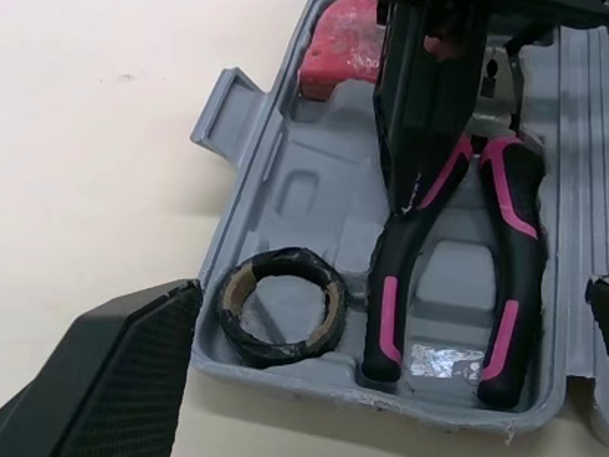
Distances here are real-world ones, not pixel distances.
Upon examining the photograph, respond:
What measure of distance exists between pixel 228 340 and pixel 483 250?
95mm

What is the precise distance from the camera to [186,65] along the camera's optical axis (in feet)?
1.007

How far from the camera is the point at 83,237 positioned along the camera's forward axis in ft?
0.827

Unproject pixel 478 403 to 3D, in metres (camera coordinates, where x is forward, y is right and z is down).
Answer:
(0.174, 0.053, 0.054)

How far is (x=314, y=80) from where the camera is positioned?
9.99 inches

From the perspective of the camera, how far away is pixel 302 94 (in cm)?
25.9

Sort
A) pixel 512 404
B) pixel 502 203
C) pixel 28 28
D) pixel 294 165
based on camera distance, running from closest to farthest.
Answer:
pixel 512 404 < pixel 502 203 < pixel 294 165 < pixel 28 28

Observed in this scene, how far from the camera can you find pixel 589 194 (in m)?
0.207

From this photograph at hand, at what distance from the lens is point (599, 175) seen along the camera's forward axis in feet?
0.686

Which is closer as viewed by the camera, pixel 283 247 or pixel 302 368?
pixel 302 368

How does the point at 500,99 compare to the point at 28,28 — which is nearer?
the point at 500,99

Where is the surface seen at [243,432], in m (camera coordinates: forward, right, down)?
(0.188, -0.021, 0.067)

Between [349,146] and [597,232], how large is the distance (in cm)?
10.1

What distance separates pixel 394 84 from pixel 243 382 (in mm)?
110

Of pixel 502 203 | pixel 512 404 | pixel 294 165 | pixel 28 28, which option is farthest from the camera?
pixel 28 28

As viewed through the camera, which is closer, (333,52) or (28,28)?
(333,52)

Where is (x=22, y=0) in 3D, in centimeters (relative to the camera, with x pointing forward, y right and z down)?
(37.4, -17.5, -14.1)

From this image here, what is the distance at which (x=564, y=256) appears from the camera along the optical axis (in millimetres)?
194

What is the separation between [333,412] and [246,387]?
3.0 centimetres

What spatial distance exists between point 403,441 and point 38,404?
138mm

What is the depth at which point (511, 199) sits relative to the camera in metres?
0.200

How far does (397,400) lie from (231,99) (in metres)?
0.144

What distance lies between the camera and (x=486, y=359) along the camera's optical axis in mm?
177
